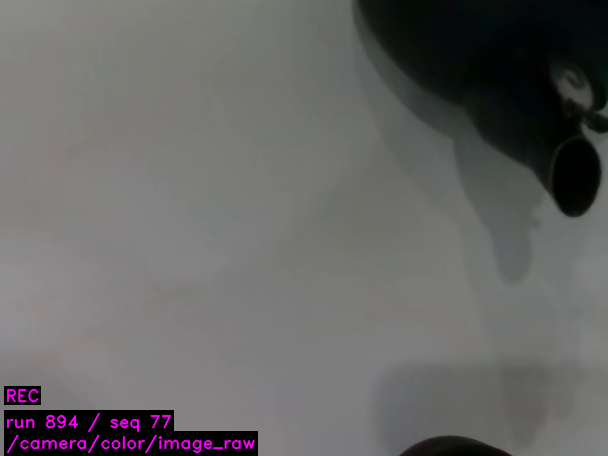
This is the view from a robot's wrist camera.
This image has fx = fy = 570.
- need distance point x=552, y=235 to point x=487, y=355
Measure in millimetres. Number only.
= 55
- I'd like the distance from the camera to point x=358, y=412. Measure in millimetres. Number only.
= 205
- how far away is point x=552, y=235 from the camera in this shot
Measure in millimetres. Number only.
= 228
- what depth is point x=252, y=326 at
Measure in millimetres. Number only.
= 205
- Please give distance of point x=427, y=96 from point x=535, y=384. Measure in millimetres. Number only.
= 118
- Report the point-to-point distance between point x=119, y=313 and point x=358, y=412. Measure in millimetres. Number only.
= 91
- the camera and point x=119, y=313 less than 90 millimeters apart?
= No.
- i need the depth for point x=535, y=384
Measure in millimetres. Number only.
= 217
